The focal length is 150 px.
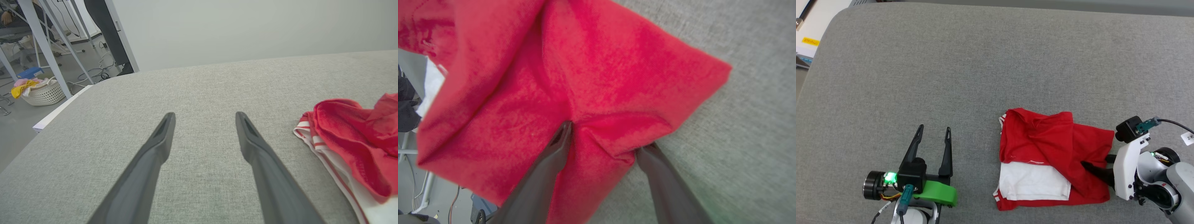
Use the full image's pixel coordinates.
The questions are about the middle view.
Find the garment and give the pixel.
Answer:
(584, 62)

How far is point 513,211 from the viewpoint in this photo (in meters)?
0.053
